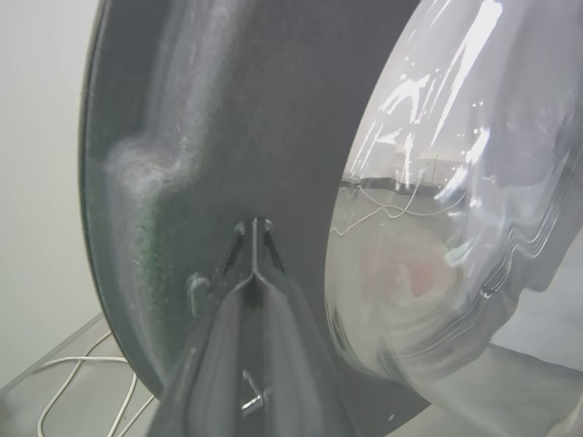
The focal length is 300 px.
Estimate the camera's range to the surface at (13,400).
Approx. 685 mm

500 mm: is the surface at (18,294) farther than that from the camera? Yes or no?
Yes

What's the z-distance of the surface at (76,423) from the camera?
Approx. 638 mm

I want to know how far the surface at (15,363) is from the camera.
Approx. 679 mm

distance the surface at (46,298) and the surface at (113,382)
Approx. 279 mm

